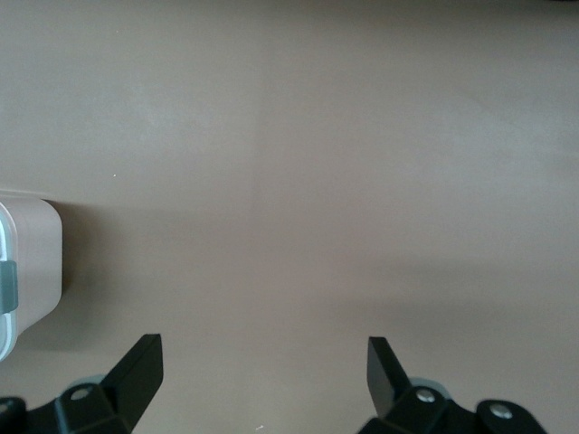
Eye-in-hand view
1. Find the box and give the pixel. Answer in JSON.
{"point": [33, 263]}
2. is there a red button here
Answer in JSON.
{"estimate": false}
